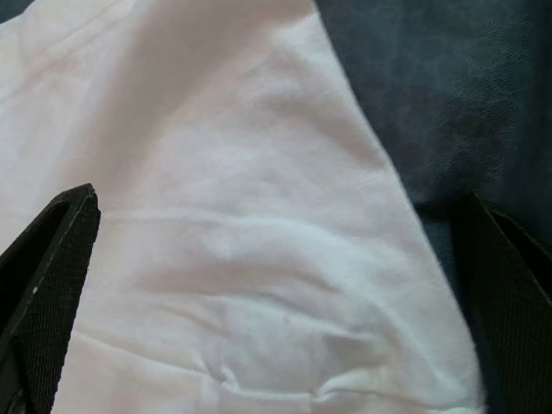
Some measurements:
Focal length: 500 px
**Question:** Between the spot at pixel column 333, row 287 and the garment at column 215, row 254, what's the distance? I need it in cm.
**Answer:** roughly 3.9 centimeters

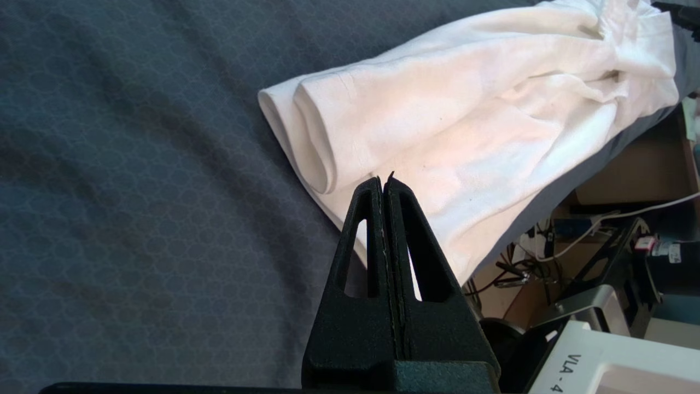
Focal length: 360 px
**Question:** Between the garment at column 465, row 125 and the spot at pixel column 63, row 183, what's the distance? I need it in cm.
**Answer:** roughly 23.2 centimeters

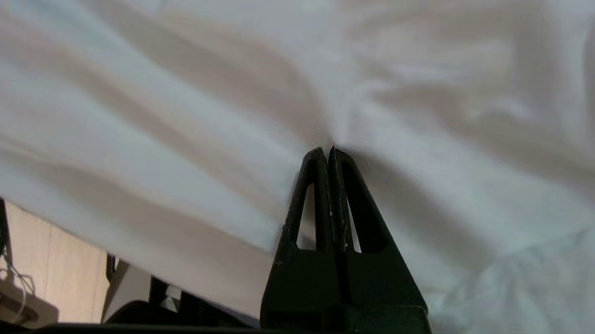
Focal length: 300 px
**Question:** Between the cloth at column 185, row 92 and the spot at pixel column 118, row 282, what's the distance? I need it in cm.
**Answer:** roughly 67.9 centimeters

